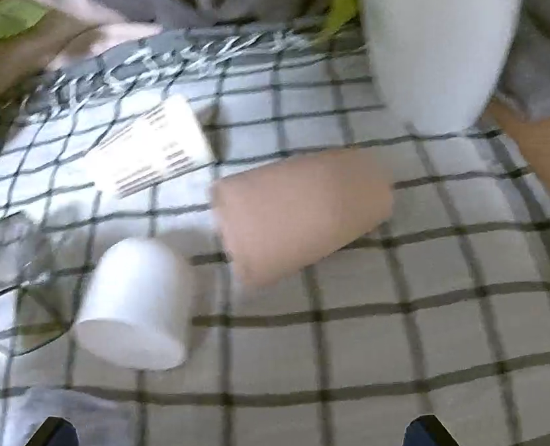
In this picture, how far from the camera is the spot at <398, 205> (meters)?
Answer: 0.308 meters
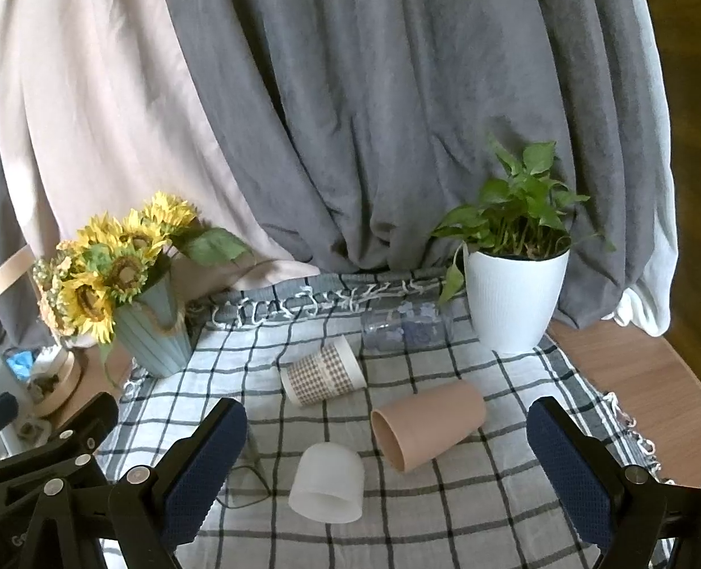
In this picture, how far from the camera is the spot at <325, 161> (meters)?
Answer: 0.496 meters
